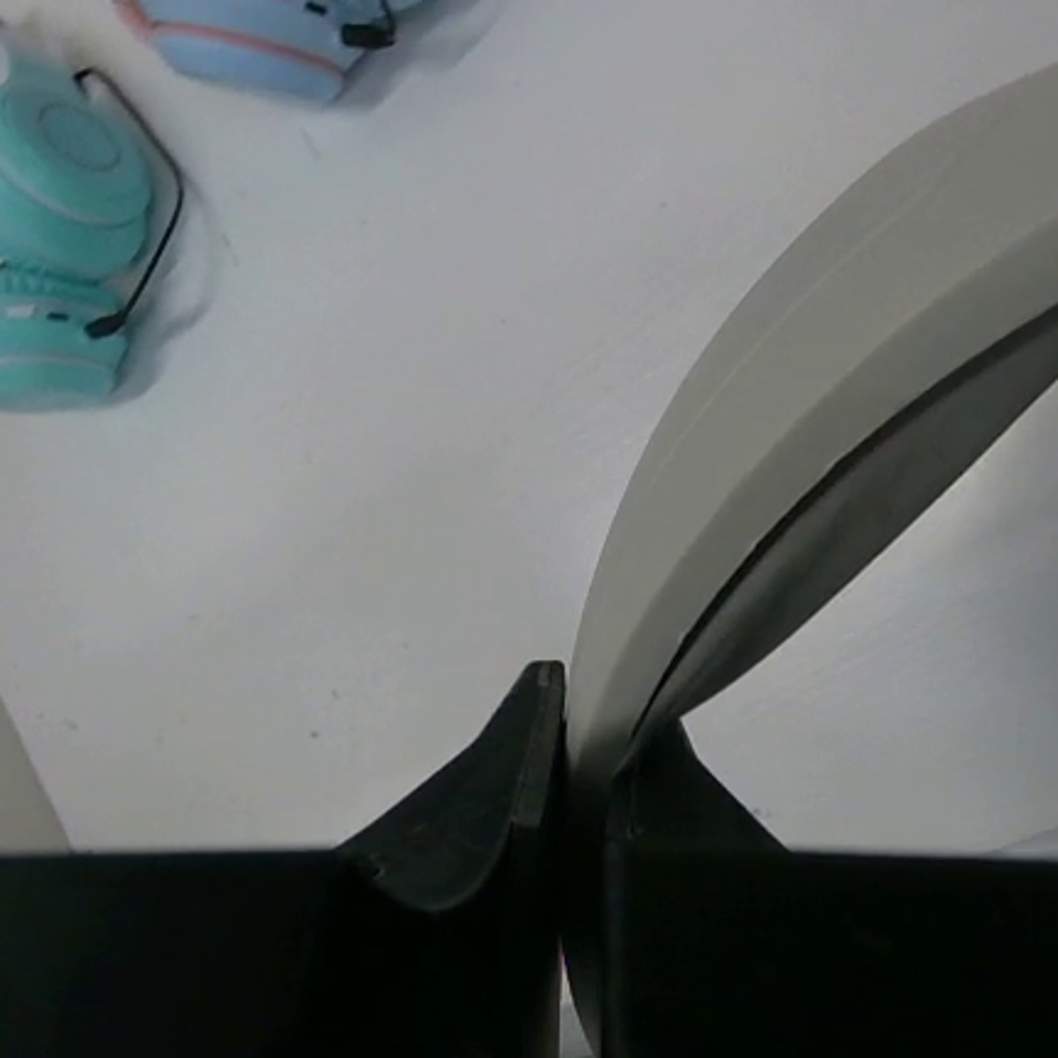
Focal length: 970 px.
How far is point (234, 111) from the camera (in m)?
0.425
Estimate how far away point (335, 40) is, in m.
0.352
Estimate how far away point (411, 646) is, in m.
0.428
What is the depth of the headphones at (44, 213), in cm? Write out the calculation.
True size: about 15.1 cm
Edges: (31, 408), (54, 66)
Apparent size = sqrt((54 - 31)^2 + (408 - 66)^2) = 343 px
Depth = focal length * true size / apparent size = 970 * 15.1 / 343 = 42.7 cm
